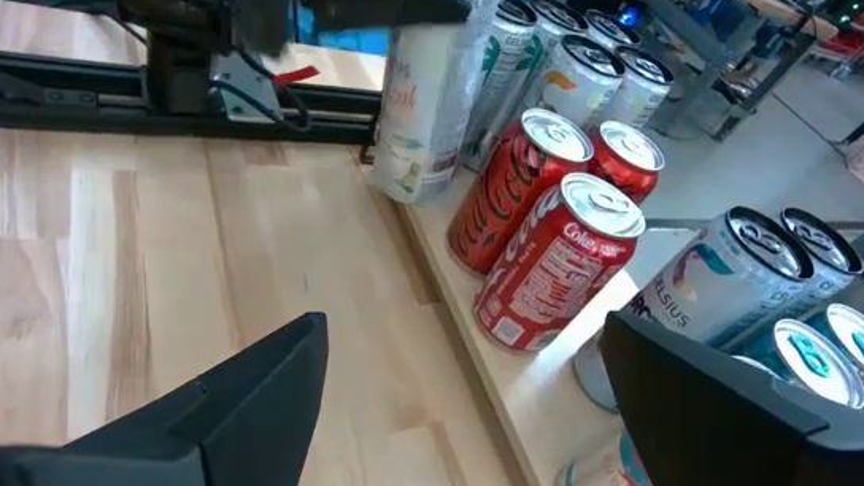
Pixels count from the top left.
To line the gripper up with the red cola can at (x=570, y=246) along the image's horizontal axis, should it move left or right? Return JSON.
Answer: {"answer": "right"}
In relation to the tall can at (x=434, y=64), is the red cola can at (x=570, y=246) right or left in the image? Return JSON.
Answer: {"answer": "right"}
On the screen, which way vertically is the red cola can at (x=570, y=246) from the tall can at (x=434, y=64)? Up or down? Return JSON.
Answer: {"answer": "down"}
